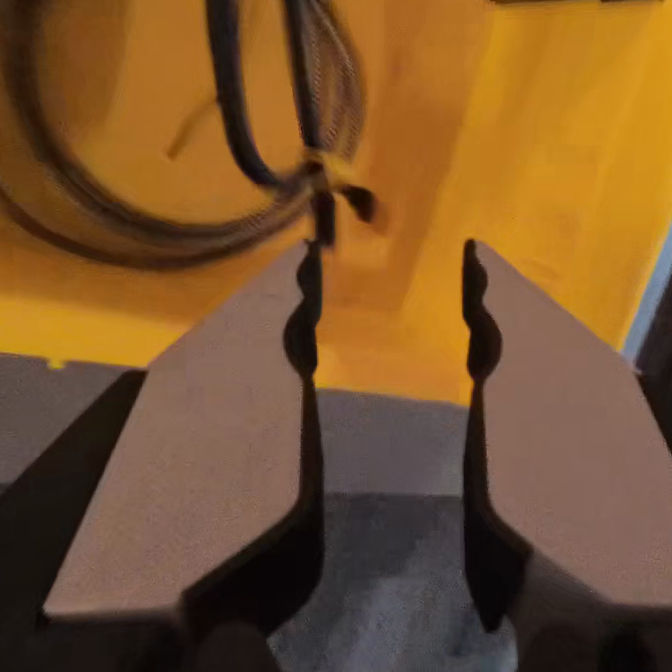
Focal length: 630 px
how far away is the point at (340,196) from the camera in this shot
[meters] approximately 0.237 meters
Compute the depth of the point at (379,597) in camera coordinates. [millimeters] approximately 1423 millimeters
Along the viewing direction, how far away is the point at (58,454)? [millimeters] approximately 85 millimeters
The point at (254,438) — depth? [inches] approximately 3.3 inches
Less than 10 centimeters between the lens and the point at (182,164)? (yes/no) no
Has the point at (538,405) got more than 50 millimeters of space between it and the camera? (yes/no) yes
